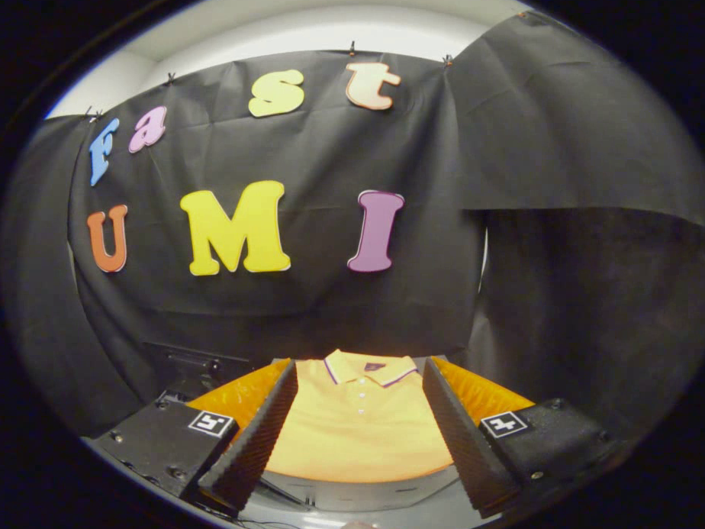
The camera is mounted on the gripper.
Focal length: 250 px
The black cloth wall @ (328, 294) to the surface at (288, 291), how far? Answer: 13.4 centimeters
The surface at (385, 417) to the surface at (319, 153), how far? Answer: 77.1 centimeters
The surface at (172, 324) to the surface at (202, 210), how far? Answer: 54.4 centimeters
